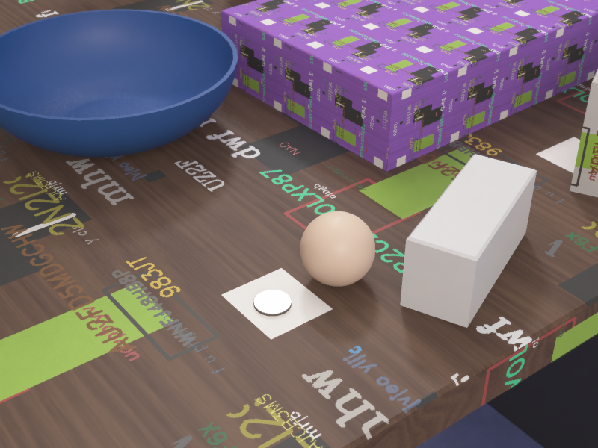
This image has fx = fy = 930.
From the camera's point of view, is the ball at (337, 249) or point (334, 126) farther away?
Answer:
point (334, 126)
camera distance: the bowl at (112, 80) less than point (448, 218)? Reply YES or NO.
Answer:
NO
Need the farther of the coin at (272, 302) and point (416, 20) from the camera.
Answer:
point (416, 20)
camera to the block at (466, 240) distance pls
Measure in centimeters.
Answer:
45.9cm
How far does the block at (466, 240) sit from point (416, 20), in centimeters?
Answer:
25.7cm
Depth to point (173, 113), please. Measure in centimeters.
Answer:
56.3cm
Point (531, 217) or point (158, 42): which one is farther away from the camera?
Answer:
point (158, 42)
